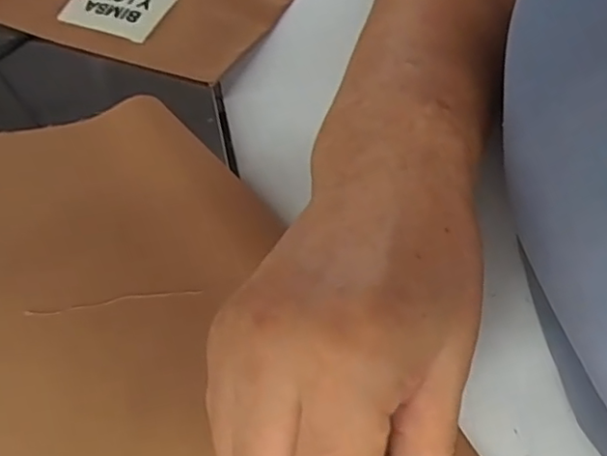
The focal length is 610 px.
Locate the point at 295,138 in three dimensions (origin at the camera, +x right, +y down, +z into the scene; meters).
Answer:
(-0.004, -0.048, 0.332)

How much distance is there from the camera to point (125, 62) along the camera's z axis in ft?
1.143

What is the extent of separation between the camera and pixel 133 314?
263mm

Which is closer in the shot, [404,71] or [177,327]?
[404,71]

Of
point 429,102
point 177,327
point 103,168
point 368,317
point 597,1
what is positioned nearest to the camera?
point 368,317

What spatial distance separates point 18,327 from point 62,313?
18 mm

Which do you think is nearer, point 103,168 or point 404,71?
point 404,71

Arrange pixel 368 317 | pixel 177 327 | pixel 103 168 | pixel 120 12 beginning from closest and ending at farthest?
1. pixel 368 317
2. pixel 177 327
3. pixel 103 168
4. pixel 120 12

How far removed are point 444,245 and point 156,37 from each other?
0.237 meters

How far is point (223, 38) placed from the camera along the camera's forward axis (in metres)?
0.354

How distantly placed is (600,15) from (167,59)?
0.231 metres

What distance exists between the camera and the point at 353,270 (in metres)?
0.170

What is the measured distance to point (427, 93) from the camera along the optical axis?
0.215 m

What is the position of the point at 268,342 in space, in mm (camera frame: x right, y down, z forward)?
(-9, 30, 163)

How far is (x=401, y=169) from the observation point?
0.198 metres

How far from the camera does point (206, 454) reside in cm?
22.9

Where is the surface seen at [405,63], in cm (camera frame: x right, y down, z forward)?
(3.9, -6.2, 22.6)

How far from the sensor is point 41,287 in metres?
0.278

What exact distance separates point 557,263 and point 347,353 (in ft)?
0.251

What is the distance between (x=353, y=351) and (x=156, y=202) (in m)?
0.167

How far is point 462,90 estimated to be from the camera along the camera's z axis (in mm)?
219

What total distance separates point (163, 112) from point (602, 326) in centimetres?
22.7

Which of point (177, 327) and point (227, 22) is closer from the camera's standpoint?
point (177, 327)
